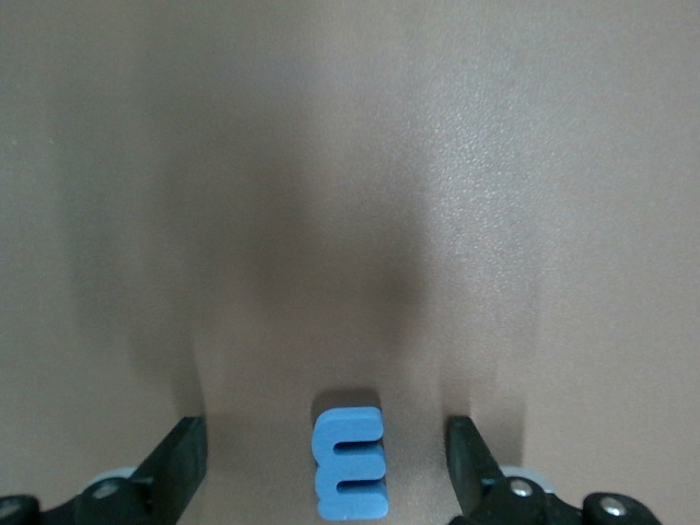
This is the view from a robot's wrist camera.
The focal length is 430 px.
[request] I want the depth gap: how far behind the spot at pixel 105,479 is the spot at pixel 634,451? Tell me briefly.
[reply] 35 millimetres, approximately.
